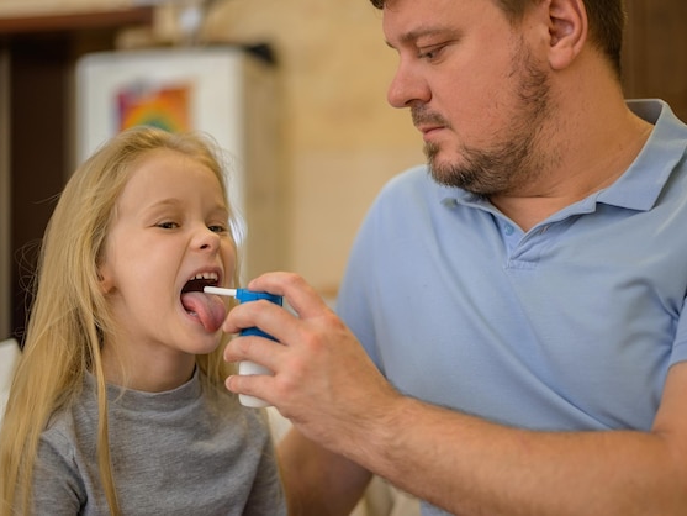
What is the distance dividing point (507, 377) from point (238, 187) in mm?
2745

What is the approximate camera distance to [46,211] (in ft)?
15.0

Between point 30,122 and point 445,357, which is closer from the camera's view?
point 445,357

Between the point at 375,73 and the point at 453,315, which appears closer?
the point at 453,315

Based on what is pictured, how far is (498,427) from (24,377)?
615mm

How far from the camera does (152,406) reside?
1187 mm

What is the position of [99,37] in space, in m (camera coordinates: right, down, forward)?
(-1.22, -1.10, 4.48)

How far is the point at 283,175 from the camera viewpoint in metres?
4.21

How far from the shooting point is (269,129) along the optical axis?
4.13 meters

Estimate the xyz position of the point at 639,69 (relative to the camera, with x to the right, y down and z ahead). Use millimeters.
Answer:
(879, -559, 2652)

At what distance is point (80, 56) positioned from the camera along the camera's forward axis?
14.9 ft

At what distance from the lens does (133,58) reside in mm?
3921

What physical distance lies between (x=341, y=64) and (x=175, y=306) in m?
3.12

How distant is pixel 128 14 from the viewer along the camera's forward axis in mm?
4165

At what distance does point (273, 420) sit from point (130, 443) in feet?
1.39

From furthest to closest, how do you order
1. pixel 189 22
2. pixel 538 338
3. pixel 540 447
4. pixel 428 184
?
pixel 189 22
pixel 428 184
pixel 538 338
pixel 540 447

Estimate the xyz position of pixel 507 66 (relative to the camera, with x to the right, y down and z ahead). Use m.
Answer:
(0.23, -0.27, 1.24)

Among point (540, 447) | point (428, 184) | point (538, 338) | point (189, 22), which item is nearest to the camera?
point (540, 447)

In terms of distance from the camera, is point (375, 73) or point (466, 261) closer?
point (466, 261)

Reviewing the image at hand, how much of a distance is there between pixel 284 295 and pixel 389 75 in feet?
10.5

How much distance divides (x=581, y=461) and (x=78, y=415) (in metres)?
0.62

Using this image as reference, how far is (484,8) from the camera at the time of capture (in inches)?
48.3

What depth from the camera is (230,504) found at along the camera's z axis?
121cm
